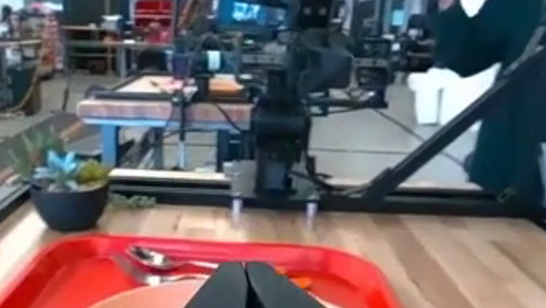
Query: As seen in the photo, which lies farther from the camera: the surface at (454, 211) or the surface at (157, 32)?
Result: Seen from the camera, of the surface at (454, 211) and the surface at (157, 32) the further one is the surface at (157, 32).
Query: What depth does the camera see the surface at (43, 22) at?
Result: Looking through the camera, the surface at (43, 22) is about 196 inches away.
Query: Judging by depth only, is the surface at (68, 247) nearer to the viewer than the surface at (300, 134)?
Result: Yes
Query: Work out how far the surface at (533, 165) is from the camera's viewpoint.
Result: Seen from the camera, the surface at (533, 165) lies at a depth of 32 inches.
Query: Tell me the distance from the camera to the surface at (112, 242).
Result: The scene depth at the surface at (112, 242) is 23 inches.
